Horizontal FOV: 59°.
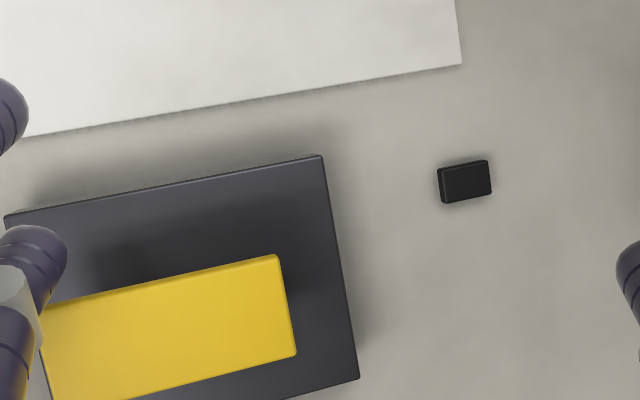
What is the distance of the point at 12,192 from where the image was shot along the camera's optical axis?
0.296m

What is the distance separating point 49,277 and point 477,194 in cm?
24.2

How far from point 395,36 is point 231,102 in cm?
10.2

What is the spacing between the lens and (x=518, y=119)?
1.163 ft

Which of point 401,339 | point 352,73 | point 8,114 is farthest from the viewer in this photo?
point 401,339

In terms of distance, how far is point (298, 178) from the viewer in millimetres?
299

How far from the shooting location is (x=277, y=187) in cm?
29.7

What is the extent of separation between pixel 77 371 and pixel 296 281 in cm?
11.4

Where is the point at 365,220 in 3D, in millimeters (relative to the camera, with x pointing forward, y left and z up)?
(340, -27, -12)

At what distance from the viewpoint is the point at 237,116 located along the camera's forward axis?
12.46 inches

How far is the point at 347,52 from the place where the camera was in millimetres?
323

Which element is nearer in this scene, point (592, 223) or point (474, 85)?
point (474, 85)

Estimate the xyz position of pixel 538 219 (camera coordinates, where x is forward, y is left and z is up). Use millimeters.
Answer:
(366, -141, -13)

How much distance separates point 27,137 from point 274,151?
129 millimetres

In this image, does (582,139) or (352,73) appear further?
(582,139)

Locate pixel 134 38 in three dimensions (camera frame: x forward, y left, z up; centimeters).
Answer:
(29.7, 9.7, 8.5)

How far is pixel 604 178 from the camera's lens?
37.3cm

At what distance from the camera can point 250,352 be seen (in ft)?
0.873

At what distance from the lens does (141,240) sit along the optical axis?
11.22 inches

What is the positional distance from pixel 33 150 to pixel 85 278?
0.074 m

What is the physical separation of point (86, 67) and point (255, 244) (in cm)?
12.7

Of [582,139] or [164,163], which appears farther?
[582,139]

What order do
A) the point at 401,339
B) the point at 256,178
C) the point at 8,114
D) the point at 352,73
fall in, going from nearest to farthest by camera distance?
the point at 8,114 → the point at 256,178 → the point at 352,73 → the point at 401,339
